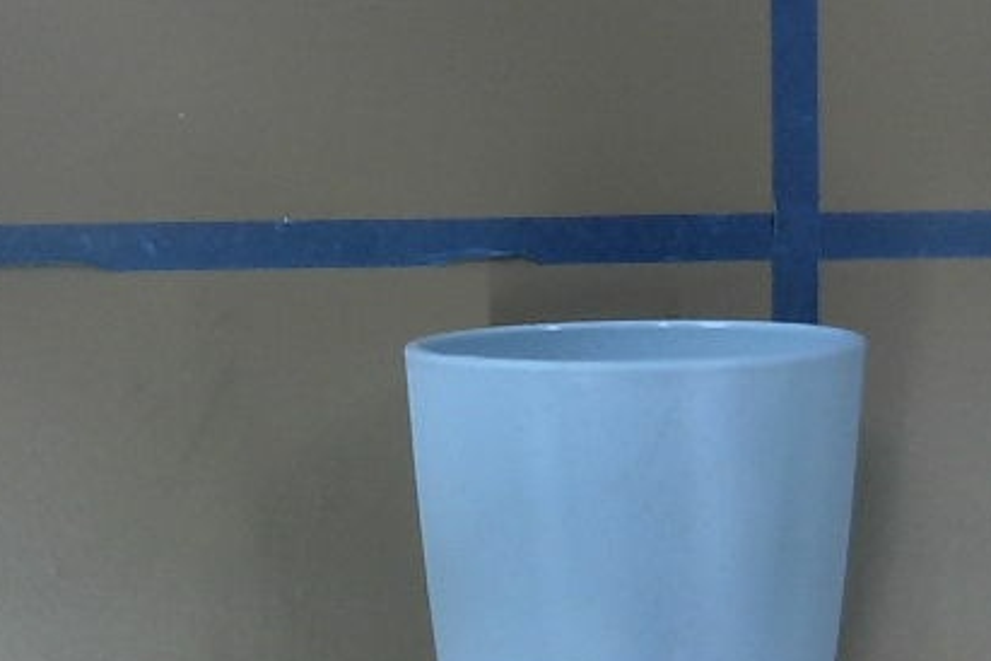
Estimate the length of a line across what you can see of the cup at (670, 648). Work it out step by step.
Real size ≈ 7.3 cm
Opposite edges: (437, 648), (837, 648)
Size in the image = 837 − 437 = 400 px
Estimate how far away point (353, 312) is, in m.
0.230
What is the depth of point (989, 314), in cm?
23.4
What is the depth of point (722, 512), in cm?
17.0
